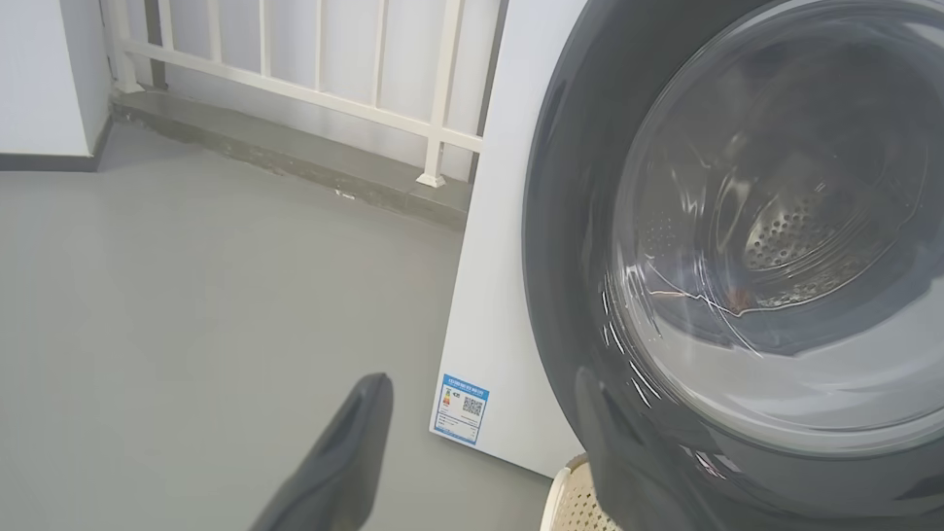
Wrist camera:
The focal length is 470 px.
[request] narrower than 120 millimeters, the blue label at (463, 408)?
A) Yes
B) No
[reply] A
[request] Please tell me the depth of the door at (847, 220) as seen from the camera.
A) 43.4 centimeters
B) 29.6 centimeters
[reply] A
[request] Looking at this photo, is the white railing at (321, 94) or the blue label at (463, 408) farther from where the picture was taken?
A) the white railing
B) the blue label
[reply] A
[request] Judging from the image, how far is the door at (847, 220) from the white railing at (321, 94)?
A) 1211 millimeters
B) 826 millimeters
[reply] A
